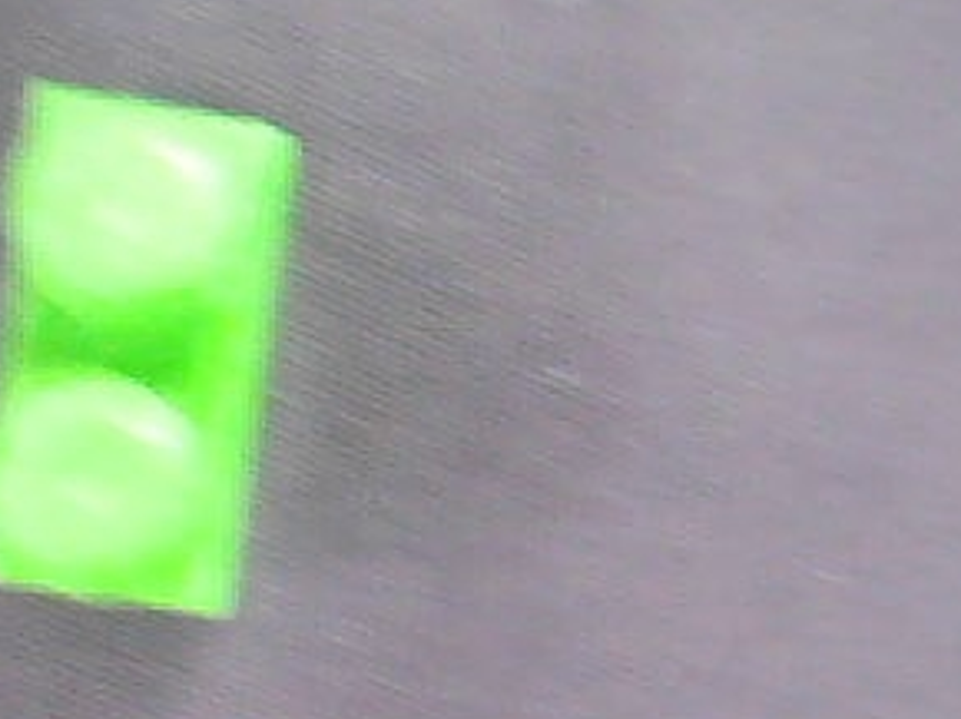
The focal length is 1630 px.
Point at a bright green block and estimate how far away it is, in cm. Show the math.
Location: (134, 349)
Endpoints: (92, 600), (163, 102)
Apparent span = sqrt((163 - 92)^2 + (600 - 102)^2) = 503 px
Actual span: about 6.4 cm
Depth = focal length * actual span / apparent span = 1630 * 6.4 / 503 = 20.7 cm
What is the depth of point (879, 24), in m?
0.241
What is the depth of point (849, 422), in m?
0.247
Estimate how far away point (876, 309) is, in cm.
24.5
